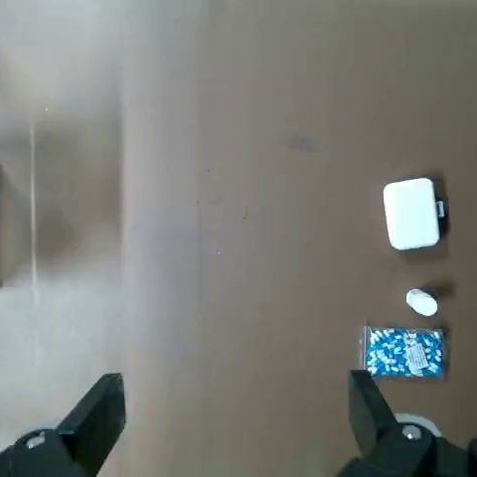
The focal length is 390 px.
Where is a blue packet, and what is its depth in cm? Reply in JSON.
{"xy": [395, 352], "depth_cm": 65.1}
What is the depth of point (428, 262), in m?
0.644
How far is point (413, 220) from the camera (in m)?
0.608
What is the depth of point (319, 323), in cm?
66.3
